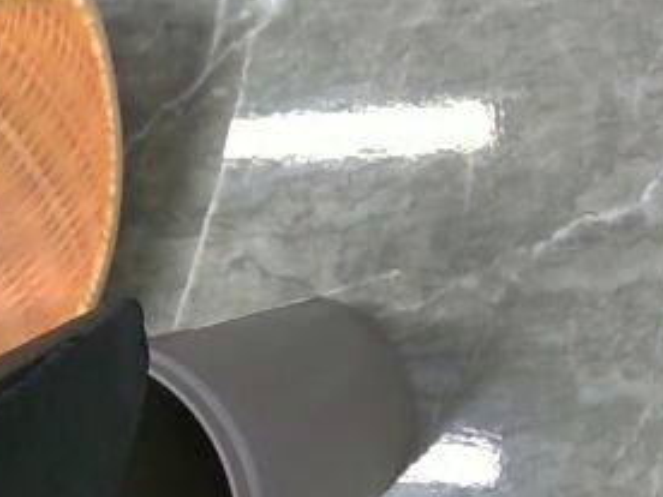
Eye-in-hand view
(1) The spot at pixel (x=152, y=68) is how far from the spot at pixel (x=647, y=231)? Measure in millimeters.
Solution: 257
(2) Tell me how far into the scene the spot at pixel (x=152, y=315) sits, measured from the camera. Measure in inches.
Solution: 19.6
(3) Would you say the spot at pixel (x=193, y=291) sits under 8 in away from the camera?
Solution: No
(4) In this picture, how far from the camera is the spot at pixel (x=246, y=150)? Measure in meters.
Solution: 0.468
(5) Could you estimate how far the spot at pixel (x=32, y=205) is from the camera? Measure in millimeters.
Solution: 515
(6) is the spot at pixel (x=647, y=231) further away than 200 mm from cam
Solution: Yes
